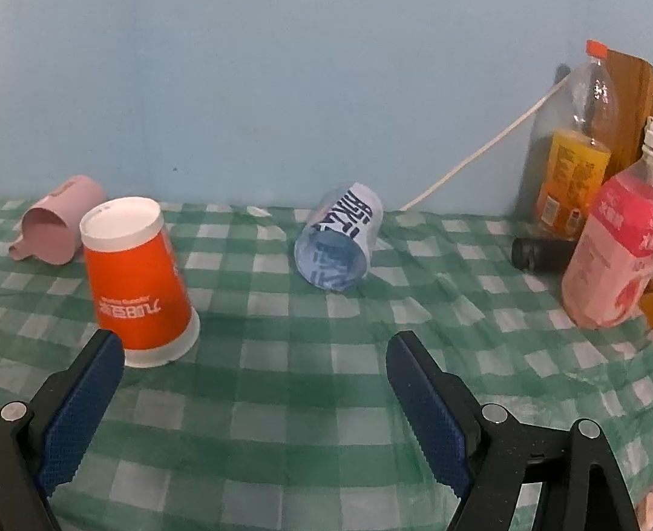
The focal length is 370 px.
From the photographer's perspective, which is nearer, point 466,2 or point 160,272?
point 160,272

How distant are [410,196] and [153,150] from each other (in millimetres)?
341

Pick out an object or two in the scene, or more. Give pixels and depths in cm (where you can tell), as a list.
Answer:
- blue paper cup (341, 238): 31.7 cm
- pink bottle (616, 257)
- orange-label bottle (571, 148): 36.7 cm

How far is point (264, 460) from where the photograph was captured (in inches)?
8.34

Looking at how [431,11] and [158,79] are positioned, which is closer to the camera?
[431,11]

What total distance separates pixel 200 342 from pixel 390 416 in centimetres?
15.8

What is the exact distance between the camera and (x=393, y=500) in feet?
0.643

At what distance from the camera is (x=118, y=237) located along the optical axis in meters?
0.208

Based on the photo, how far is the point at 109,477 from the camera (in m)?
0.179

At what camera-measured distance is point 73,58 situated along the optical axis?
33.9 cm

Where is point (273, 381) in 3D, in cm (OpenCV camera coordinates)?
(-3.7, 8.5, 26.4)

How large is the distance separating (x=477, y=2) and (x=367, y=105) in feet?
0.640

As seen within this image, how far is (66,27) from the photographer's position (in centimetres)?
31.2

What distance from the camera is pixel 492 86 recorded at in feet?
1.299

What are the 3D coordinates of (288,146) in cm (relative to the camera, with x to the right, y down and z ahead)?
(-4.3, -14.3, 43.7)

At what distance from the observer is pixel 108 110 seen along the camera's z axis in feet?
1.272

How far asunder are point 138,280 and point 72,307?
0.436 ft
